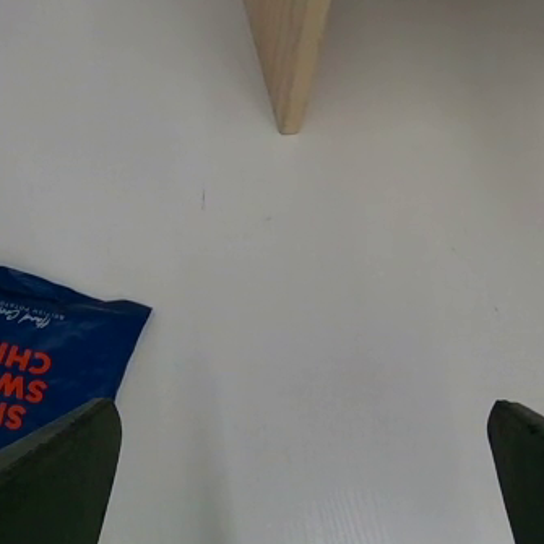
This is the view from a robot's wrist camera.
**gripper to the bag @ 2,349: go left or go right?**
left

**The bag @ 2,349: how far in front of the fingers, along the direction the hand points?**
0.144 meters

